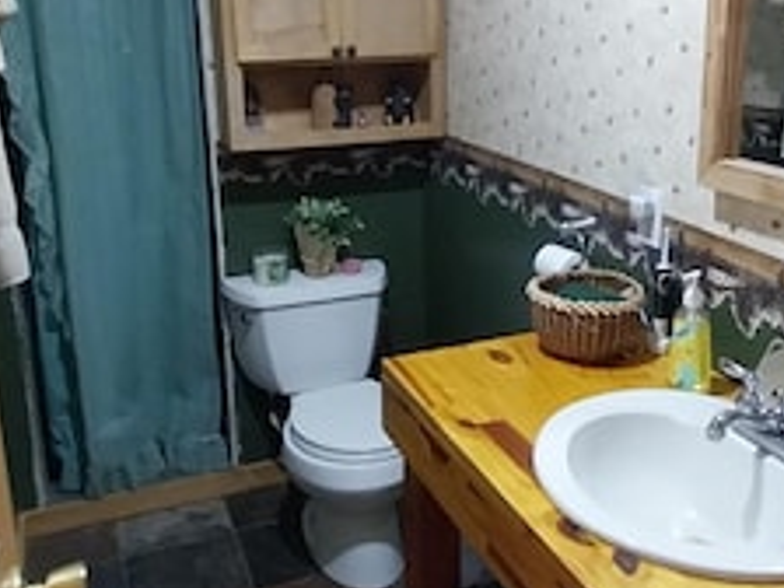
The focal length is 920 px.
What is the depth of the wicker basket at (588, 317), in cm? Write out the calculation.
Edge pixels: (530, 322), (648, 322)
Real size ~ 20.3 cm
Size in pixels = 648 - 530 = 118 px
Distance = focal length * real size / size in pixels = 920 * 20.3 / 118 = 158.3 cm
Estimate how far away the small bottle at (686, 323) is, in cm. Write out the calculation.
Edge pixels: (689, 270), (693, 392)
Real size ~ 19.6 cm
Size in pixels = sqrt((693 - 689)**2 + (392 - 270)**2) = 122 px
Distance = focal length * real size / size in pixels = 920 * 19.6 / 122 = 147.8 cm
